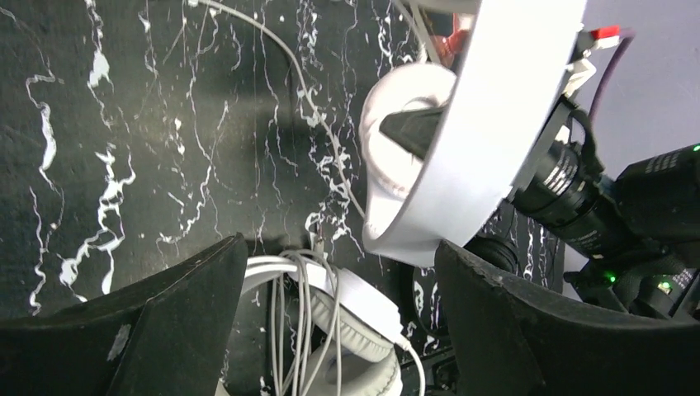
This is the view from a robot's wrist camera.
At what distance from the camera does the surface at <194, 143> appear? Answer in inches. Leave out the unit.
Answer:
12.6
is the surface at <80, 294> nearer to camera compared to the surface at <208, 263>
Reply YES or NO.
Answer:
NO
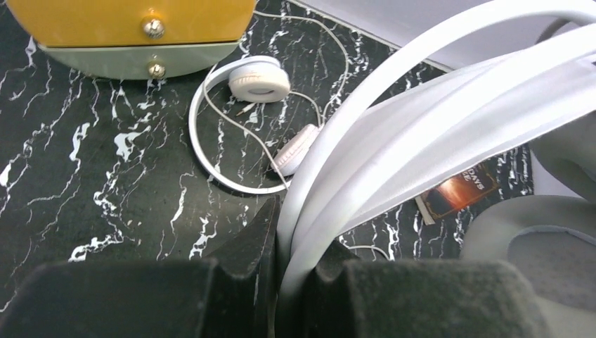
At what distance from the camera does the surface at <139, 76> appear? Answer in inches. Leave out the unit.
Answer:
15.8
is the surface at <436, 142> nearer to camera compared to the surface at <411, 86>
Reply YES or NO.
Answer:
YES
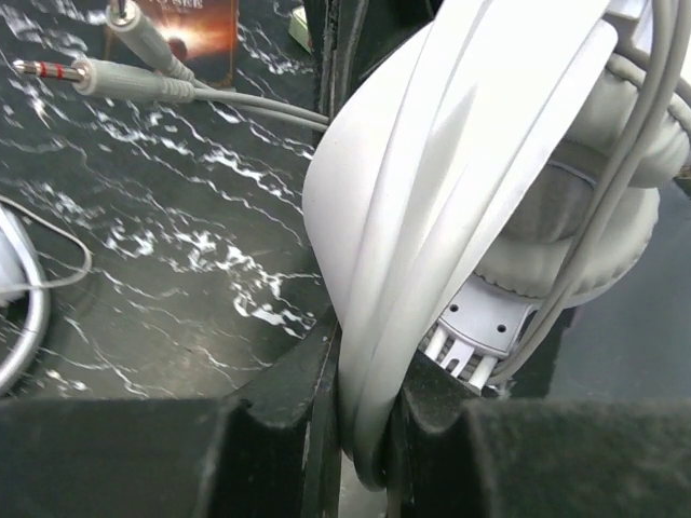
At what distance from the camera does the surface at <50, 409> appear? Answer in inches. Leave out the unit.
Answer:
1.4
is the surface at <98, 288> nearer to camera compared to the surface at <7, 255>
Reply YES or NO.
Answer:
NO
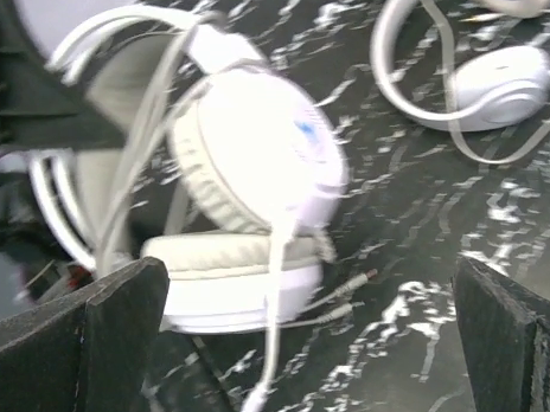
At what distance from the camera does the surface at <375, 244> appear? Answer in inches. Leave out the unit.
Answer:
19.9
is the surface at <306, 141> nearer to camera compared to the surface at <27, 236>
Reply YES or NO.
Answer:
YES
